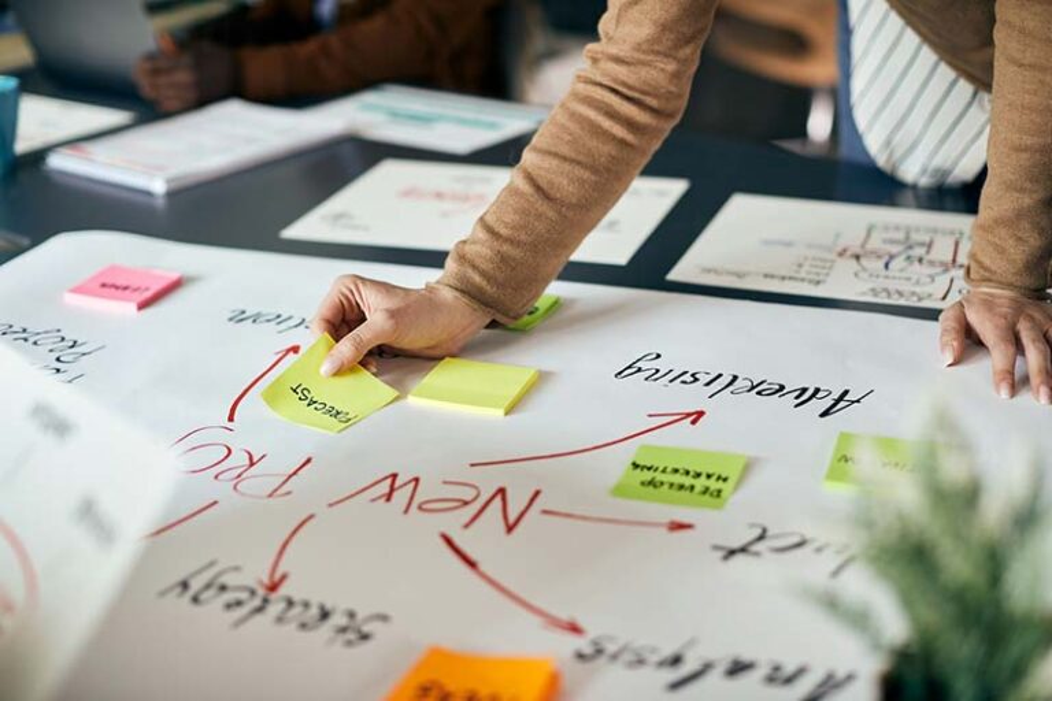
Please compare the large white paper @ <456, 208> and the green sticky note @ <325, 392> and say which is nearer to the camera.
the green sticky note
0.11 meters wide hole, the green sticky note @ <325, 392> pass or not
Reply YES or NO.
YES
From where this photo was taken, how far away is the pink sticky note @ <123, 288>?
~1.50 meters
